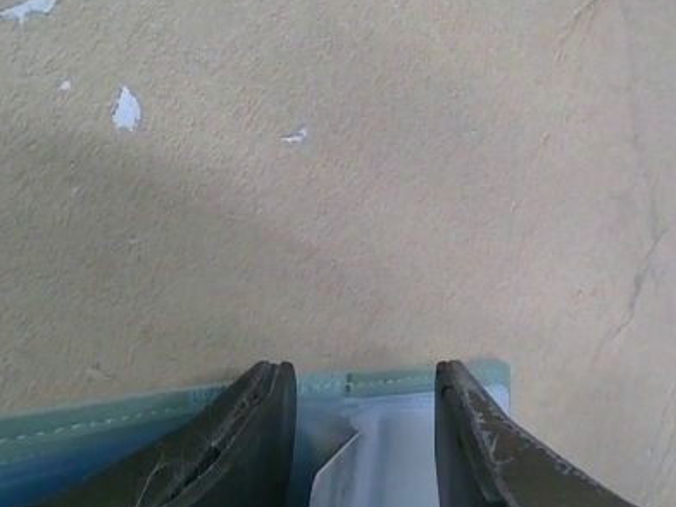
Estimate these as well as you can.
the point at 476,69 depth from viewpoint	0.189 m.
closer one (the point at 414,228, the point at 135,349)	The point at 135,349.
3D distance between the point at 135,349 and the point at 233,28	0.063 m.
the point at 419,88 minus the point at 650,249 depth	-0.077 m.
